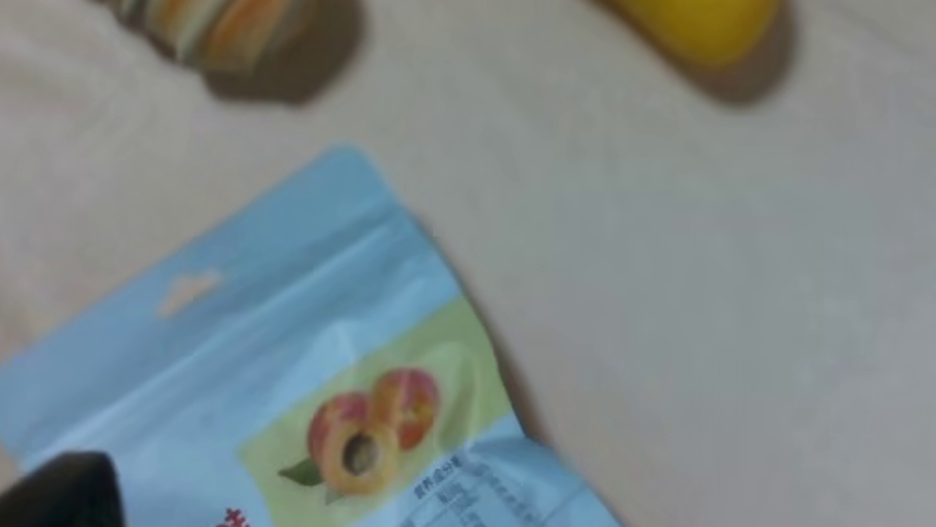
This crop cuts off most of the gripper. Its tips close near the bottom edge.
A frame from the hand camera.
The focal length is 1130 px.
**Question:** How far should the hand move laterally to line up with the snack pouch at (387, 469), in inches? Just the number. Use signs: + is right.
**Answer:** -2.0

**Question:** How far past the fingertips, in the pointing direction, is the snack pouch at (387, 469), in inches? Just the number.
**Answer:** 6.8

